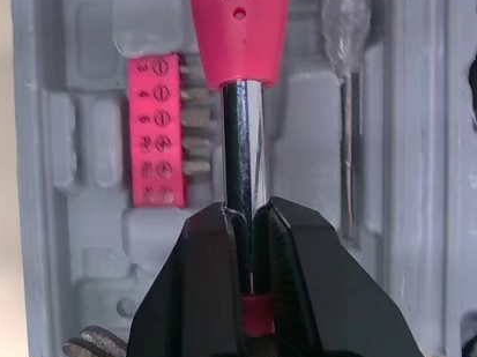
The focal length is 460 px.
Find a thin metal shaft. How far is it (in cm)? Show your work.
Location: (244, 147)
Edge pixels: (242, 81), (250, 291)
Span in pixels = √((250 - 242)² + (291 - 81)²) = 210 px
True span ≈ 4.3 cm
Distance from the camera = focal length · true span / span in pixels = 460 · 4.3 / 210 = 9.4 cm
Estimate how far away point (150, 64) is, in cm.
13.9
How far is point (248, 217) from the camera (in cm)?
9.3
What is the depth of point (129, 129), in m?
0.145
